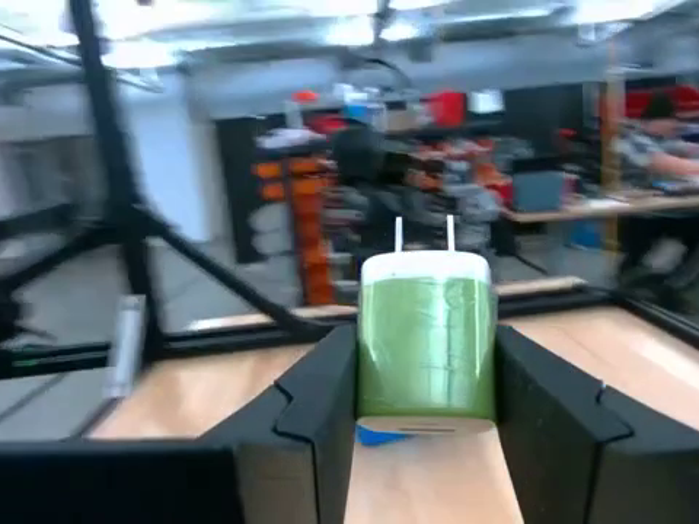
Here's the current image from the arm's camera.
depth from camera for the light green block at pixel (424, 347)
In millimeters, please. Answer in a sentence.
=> The distance between the lens and the light green block at pixel (424, 347) is 90 millimeters.
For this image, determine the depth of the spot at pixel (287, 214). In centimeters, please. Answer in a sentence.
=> The spot at pixel (287, 214) is at a depth of 265 centimeters.
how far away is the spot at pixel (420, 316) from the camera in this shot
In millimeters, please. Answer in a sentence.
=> The camera sees the spot at pixel (420, 316) at a depth of 92 millimeters.
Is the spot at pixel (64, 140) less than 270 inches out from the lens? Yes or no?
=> Yes
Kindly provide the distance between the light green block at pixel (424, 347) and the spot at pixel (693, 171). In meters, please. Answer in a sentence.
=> The Euclidean distance from the light green block at pixel (424, 347) to the spot at pixel (693, 171) measures 2.93 meters.
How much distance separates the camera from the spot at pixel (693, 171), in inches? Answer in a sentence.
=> The range from the camera to the spot at pixel (693, 171) is 93 inches.
